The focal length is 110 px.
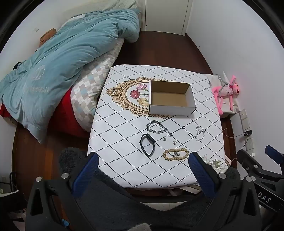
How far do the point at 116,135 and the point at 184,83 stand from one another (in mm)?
346

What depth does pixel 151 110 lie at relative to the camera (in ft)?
1.32

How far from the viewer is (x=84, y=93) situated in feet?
1.44

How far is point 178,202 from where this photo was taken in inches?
12.29

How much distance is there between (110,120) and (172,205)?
1.351 feet

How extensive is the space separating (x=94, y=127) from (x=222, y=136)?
55.1 cm

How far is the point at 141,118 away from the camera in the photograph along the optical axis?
421 millimetres

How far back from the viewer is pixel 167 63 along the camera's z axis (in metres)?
1.24

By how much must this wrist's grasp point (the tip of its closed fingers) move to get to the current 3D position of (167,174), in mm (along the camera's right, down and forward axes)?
(84, 151, 208)

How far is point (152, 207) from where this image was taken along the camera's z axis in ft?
0.98

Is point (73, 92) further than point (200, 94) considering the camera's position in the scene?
No

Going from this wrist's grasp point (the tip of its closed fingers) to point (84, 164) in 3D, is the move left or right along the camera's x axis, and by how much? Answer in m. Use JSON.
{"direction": "left", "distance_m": 0.052}

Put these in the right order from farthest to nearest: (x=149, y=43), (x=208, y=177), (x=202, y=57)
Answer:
(x=149, y=43), (x=202, y=57), (x=208, y=177)

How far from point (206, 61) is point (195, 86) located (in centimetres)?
114.0

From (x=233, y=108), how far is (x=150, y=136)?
2.925ft

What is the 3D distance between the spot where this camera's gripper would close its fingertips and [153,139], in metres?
0.26

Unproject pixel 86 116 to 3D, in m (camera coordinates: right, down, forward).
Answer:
(-0.262, -0.019, 0.453)

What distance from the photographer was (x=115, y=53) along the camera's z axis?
63.4 cm

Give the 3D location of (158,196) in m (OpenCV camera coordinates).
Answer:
(0.061, 0.294, 0.342)

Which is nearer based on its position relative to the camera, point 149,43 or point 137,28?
point 137,28

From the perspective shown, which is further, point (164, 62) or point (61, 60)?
point (164, 62)

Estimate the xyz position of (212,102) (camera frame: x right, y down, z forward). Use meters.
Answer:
(0.349, -0.094, 0.465)

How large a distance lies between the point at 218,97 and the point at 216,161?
2.239 feet

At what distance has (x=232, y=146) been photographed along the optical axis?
2.461 ft

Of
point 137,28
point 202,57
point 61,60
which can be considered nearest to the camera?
point 61,60

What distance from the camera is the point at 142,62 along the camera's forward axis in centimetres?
122.4

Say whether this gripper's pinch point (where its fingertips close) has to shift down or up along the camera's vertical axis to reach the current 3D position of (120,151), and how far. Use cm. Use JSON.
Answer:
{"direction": "down", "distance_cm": 7.5}
